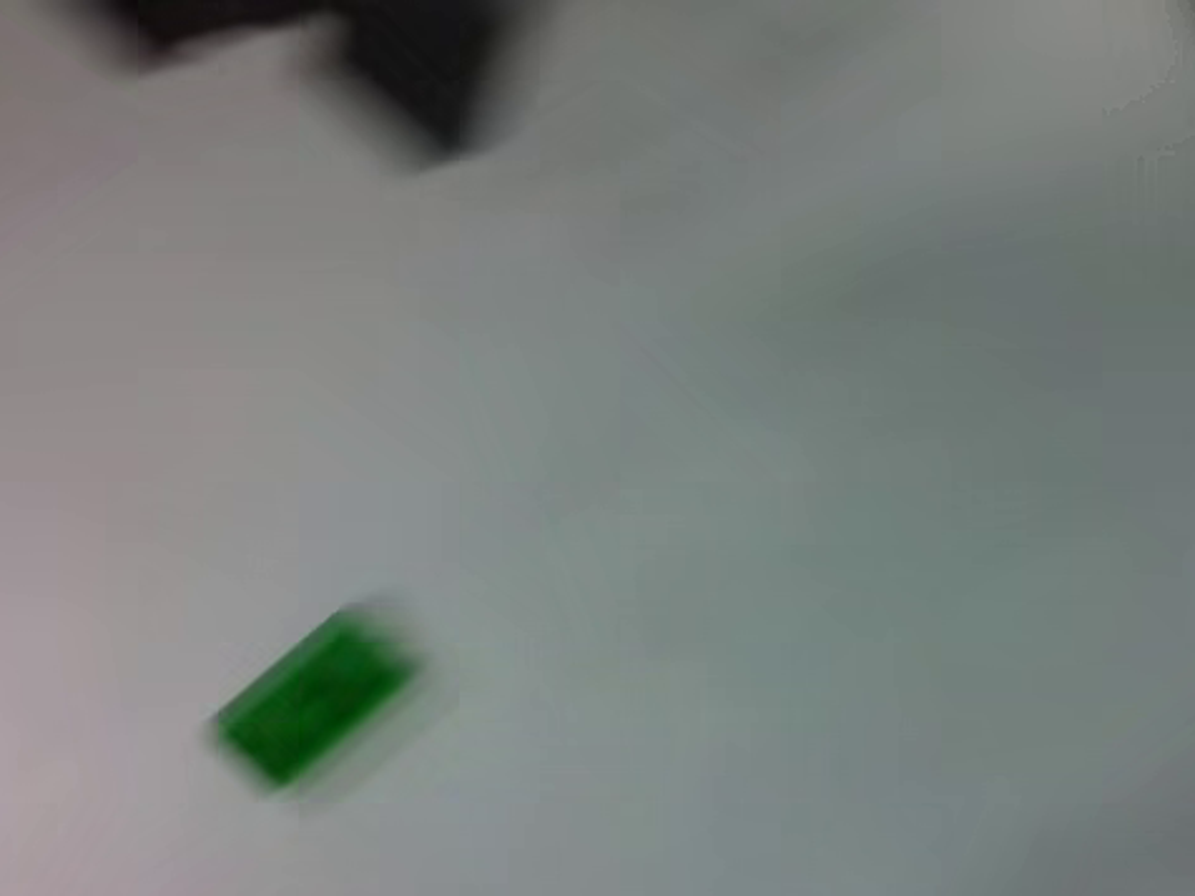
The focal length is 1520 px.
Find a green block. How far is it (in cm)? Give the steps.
Pixel: (332, 683)
Endpoints: (244, 759), (389, 635)
Size in the image = sqrt((389 - 244)^2 + (759 - 635)^2) = 191 px
Real size ≈ 3.3 cm
Distance from the camera = focal length * real size / size in the image = 1520 * 3.3 / 191 = 26.3 cm
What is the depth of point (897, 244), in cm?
29.1
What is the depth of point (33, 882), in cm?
27.6
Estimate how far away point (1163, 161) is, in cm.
28.6
